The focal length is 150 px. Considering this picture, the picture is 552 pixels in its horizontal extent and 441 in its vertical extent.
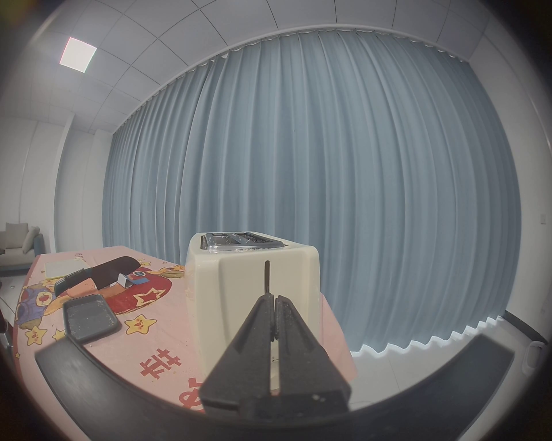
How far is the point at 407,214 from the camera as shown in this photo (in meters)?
0.608

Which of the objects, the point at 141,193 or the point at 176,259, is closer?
the point at 176,259

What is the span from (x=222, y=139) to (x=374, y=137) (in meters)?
1.004

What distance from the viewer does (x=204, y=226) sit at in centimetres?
100.0

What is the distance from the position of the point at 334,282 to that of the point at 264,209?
590 mm

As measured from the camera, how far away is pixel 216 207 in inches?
39.52

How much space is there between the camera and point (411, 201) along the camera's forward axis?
1.954ft

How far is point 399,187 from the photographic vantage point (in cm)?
62.2

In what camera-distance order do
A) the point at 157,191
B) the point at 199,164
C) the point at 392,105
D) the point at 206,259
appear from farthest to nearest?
the point at 157,191
the point at 199,164
the point at 392,105
the point at 206,259

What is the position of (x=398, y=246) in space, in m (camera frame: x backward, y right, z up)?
(-0.638, 0.638, -0.135)

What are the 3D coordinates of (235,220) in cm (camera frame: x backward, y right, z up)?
(-93.3, -25.7, 0.0)

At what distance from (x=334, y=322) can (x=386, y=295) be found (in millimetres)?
687

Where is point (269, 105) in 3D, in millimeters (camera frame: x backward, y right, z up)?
(-860, -46, 785)

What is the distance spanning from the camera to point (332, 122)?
2.370 feet

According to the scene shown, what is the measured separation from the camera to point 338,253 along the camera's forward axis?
76.7cm

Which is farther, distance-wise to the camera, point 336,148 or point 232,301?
point 336,148

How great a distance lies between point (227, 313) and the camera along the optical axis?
0.092m

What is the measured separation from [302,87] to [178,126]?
1.182 m

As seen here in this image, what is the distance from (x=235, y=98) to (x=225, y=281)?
1.299 metres

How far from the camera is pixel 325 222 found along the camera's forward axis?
0.783 metres

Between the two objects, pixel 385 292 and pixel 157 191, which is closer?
pixel 385 292

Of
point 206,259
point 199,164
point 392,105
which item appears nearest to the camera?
point 206,259
